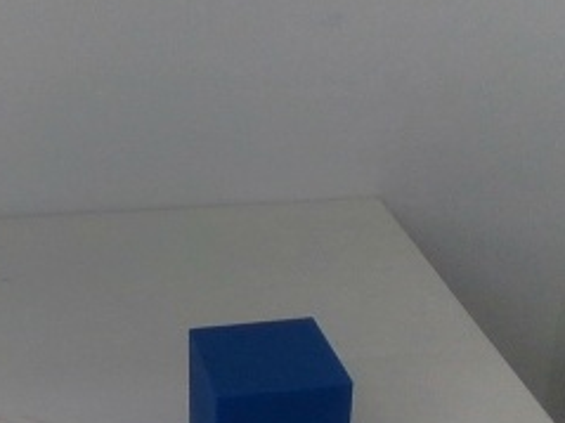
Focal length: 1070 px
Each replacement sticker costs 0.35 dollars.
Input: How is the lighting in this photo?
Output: The lighting is dim, leaving the pale surfaces looking grey.
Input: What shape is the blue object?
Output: A cube or block
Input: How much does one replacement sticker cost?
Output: 0.35 dollars
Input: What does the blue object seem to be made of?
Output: It looks like plastic or foam, though its exact material is hard to tell.
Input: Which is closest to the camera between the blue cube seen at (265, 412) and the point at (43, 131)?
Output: blue cube seen at (265, 412)
